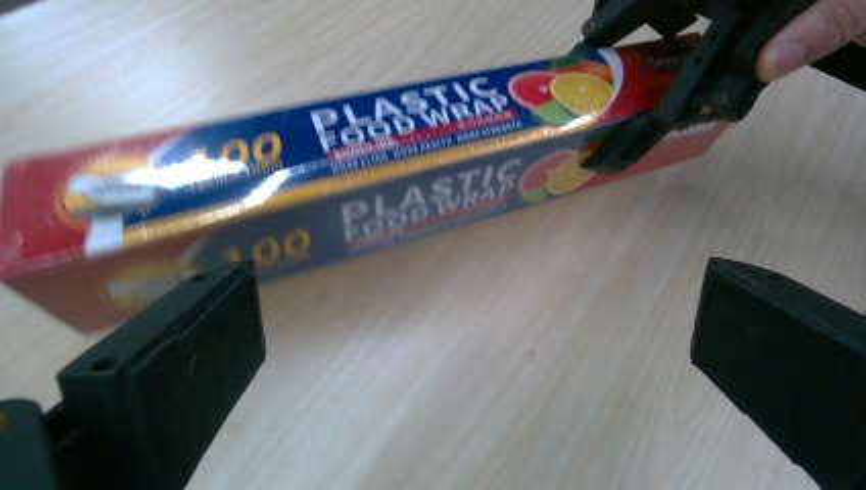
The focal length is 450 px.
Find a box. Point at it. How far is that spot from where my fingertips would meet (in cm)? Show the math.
Where the fingertips would meet: pixel (470, 274), depth ≈ 11.4 cm
Box: pixel (297, 188), depth ≈ 16.9 cm
Ahead = object depth − fingertip depth = 16.9 − 11.4 = 5.5 cm
Right of the fingertips ≈ -6.1 cm
Down from the fingertips ≈ -2.9 cm
Distance = √(ahead² + right² + down²) = √(5.5² + (-6.1)² + (-2.9)²) = 8.7 cm
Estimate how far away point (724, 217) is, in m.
0.305
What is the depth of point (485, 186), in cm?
21.1
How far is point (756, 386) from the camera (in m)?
0.077
